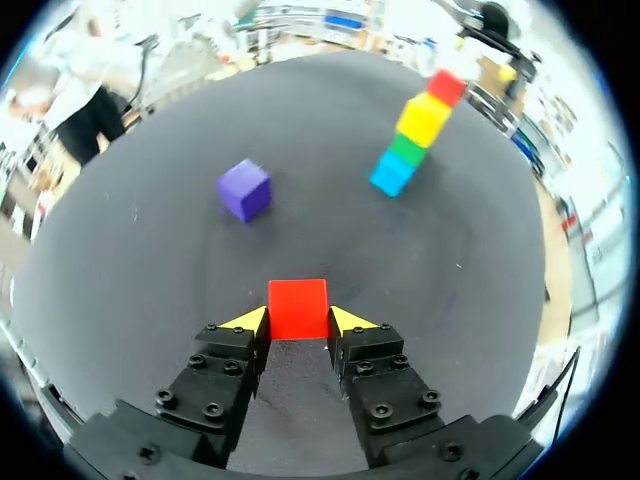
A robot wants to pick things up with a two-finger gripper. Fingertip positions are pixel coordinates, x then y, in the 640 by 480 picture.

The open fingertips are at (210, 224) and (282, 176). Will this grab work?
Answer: Yes

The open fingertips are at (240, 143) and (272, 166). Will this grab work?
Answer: No

